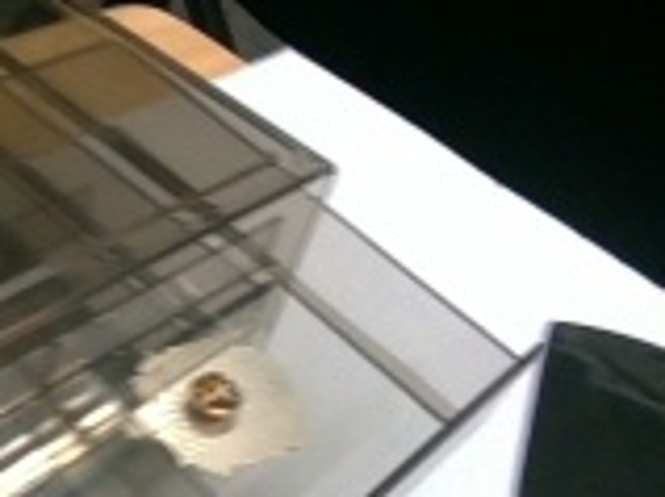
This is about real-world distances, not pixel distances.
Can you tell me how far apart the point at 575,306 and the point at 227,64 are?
0.209 meters

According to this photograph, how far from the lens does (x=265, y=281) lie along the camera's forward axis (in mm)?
228

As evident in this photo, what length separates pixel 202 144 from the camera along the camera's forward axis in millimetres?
235

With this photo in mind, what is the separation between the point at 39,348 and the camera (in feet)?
0.571

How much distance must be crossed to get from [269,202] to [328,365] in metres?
0.044

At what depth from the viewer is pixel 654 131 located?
0.974 metres

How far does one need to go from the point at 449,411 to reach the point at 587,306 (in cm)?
19.7

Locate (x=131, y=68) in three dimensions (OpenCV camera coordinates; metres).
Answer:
(-0.053, -0.048, 0.242)

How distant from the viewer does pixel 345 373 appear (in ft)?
0.749

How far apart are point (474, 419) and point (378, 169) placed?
9.75 inches

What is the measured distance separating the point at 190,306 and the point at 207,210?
0.022 metres

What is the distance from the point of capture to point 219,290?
8.50 inches

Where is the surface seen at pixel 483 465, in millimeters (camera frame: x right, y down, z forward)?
(48, 72, 313)

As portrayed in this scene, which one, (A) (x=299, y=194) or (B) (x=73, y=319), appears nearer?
(B) (x=73, y=319)

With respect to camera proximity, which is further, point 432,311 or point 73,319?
point 432,311

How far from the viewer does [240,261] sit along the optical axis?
8.59 inches

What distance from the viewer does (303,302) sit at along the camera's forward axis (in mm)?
233

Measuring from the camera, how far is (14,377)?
171mm

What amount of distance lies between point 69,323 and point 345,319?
0.075m

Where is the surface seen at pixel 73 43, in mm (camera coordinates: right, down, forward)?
(-72, -58, 251)
